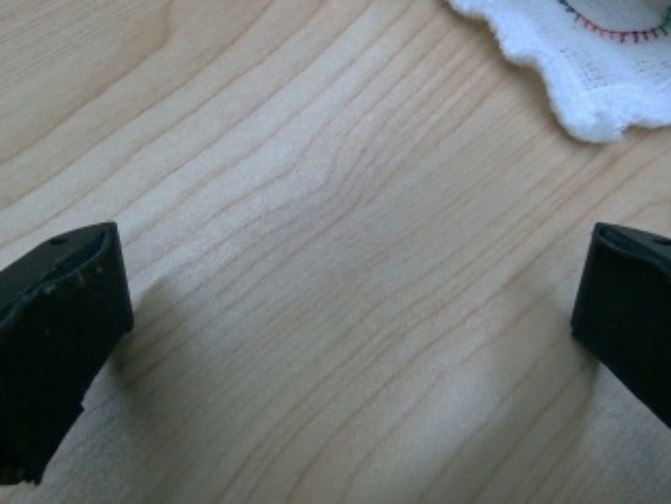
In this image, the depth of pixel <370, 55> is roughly 124 millimeters.
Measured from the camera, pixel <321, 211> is 105 millimeters away.
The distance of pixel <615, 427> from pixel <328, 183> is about 77 millimeters.
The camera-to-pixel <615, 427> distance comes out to 89 millimeters.
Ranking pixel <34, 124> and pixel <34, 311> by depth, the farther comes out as pixel <34, 124>.
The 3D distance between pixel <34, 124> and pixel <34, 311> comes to 74 millimeters.
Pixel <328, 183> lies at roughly 107 millimeters from the camera.
